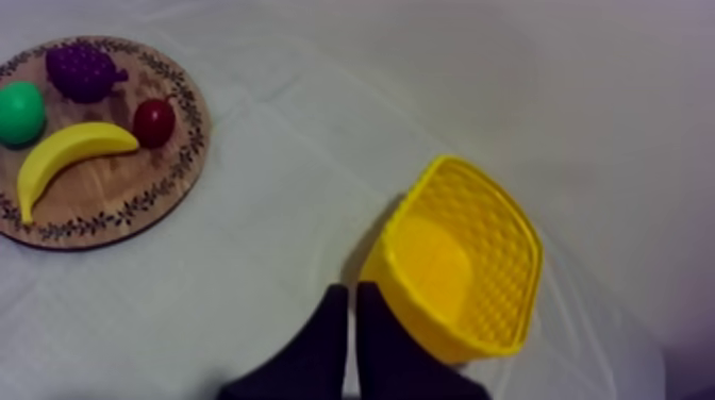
**Please tell me the depth of pixel x=238, y=336 as seen from the camera. I need it in mm.**
345 mm.

**Distance from camera to pixel x=585, y=92: does it exceed 300 mm? Write 1 for yes and 0 for no.**
1

**Tell me the distance from the camera to pixel x=581, y=177. I need it in mm.**
608 mm.

**Checking: how far is pixel x=196, y=184 from my camera right now (mm)?**
405 mm.

**For pixel x=654, y=316 and pixel x=127, y=247, whose distance to the camera is larger?**
Pixel x=654, y=316.

**Estimate depth: pixel x=348, y=90. I need it in mm.**
619 mm.

